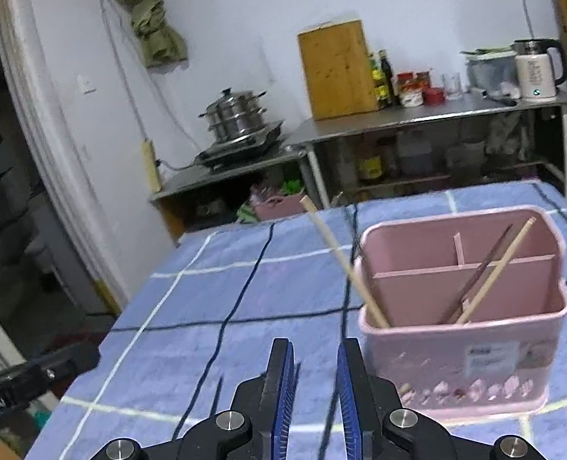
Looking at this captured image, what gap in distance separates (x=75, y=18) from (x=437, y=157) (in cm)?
173.2

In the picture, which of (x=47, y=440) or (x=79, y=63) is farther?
(x=79, y=63)

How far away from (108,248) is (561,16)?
228.9cm

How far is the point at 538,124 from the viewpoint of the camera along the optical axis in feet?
4.278

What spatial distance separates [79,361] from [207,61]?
1797 mm

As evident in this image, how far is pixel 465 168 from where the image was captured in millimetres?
1433

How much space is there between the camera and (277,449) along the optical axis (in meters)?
0.072

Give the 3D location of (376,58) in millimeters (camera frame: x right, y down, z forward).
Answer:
(407, -792, 1475)

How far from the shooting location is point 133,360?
1.514 feet

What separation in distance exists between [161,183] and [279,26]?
36.31 inches

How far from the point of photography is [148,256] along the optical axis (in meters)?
1.516

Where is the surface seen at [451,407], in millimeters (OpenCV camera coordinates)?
(133, 140, 240)

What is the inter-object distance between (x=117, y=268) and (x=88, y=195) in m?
0.330

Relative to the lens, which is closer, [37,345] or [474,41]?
[474,41]

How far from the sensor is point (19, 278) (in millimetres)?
2990

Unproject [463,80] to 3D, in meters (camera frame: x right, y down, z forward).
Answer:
(0.806, -0.711, 1.416)

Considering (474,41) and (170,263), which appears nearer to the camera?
(170,263)

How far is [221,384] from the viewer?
1.220 ft

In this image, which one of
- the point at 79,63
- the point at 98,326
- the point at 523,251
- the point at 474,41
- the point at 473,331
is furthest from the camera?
the point at 98,326

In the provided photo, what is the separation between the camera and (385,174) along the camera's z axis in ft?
5.286

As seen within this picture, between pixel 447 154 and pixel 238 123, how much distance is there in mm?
932

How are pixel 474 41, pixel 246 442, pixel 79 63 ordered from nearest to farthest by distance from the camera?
pixel 246 442 < pixel 79 63 < pixel 474 41

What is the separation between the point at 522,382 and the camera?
0.678 feet
